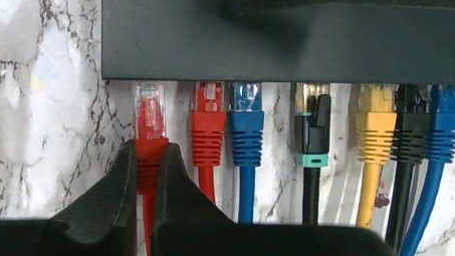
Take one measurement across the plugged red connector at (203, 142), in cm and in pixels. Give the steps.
Physical span ≈ 1.2 cm
Edges: (191, 142), (221, 142)
Apparent span = 221 - 191 = 30 px
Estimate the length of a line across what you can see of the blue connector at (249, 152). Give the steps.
Physical span ≈ 1.1 cm
Edges: (232, 152), (260, 152)
Apparent span = 260 - 232 = 28 px
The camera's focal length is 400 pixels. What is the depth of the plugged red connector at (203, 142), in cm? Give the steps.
Depth = focal length · physical span / apparent span = 400 · 1.2 / 30 = 16.0 cm
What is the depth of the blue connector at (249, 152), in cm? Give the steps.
Depth = focal length · physical span / apparent span = 400 · 1.1 / 28 = 15.7 cm
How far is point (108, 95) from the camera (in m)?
0.164
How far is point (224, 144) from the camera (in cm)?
17.1
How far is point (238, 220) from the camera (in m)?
0.166
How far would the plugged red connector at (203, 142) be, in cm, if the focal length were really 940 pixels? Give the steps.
Depth = focal length · physical span / apparent span = 940 · 1.2 / 30 = 37.6 cm
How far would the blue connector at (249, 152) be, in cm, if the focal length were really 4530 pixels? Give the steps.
Depth = focal length · physical span / apparent span = 4530 · 1.1 / 28 = 178.0 cm
